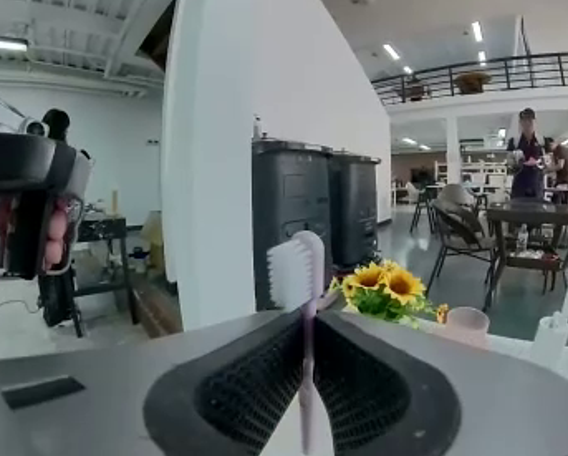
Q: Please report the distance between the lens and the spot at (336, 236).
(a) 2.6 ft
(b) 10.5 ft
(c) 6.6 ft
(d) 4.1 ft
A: (c) 6.6 ft
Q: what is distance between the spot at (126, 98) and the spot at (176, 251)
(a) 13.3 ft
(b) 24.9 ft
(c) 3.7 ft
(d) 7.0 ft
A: (a) 13.3 ft
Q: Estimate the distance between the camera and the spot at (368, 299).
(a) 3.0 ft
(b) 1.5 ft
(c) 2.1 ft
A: (b) 1.5 ft
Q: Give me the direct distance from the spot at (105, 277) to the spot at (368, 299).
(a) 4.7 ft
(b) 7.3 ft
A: (b) 7.3 ft
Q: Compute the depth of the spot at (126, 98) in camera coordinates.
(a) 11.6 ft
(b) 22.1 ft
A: (a) 11.6 ft
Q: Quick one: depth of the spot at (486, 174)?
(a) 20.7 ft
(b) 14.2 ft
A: (b) 14.2 ft
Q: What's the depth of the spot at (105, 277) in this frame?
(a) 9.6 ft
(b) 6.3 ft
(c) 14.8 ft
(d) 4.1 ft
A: (b) 6.3 ft
